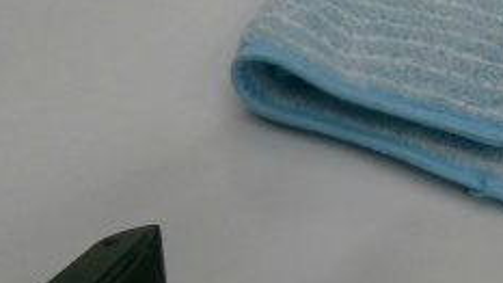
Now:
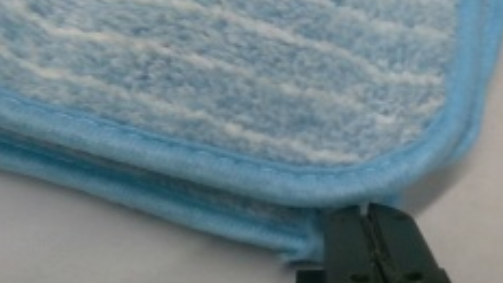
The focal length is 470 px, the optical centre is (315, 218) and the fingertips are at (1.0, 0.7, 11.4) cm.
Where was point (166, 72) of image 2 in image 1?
[417, 75]
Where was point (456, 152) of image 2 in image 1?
out of view
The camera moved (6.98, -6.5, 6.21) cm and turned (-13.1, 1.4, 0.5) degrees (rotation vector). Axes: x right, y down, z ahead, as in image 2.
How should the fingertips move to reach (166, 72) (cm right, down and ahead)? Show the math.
Match in image 1: (417, 75)
Lens distortion: small
With the camera's turn undone = (417, 75) rotated by (13.1, -1.4, -0.5) degrees = (413, -53)
Shift in x = 413 - 166 = 247 px
Pixels from centre = 413 - 315 = 98 px
Depth = (focal length · move right - pixels from centre · move ahead) / shift = (470 · 6.98 - 98 · 6.21) / 247 = (3280.6 - 608.58) / 247 = 2672.02 / 247 = 10.8 cm
Right of the camera = (x - centre x) · depth / focal length = (166 - 315) · 10.8 / 470 = -3.4 cm
Down from the camera = (y - centre y) · depth / focal length = (72 - 218) · 10.8 / 470 = -3.4 cm
Offset = (right, down, depth) - fingertips = (-3.4, -3.4, 10.8) - (1.0, 0.7, 11.4) = (-4.4, -4.1, -0.6) cm
Would the fingertips close on that exact spot? no
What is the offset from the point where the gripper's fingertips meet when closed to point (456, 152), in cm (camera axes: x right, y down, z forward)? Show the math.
Match in image 1: out of view, so can't triangulate
Estimated depth ≈ 11.9 cm
Right of the camera = (x - centre x) · depth / focal length = (456 - 315) · 11.9 / 470 = 3.6 cm
Down from the camera = (y - centre y) · depth / focal length = (152 - 218) · 11.9 / 470 = -1.7 cm
Offset = (right, down, depth) - fingertips = (3.6, -1.7, 11.9) - (1.0, 0.7, 11.4) = (2.6, -2.4, 0.5) cm
Would the fingertips close on that exact spot? no
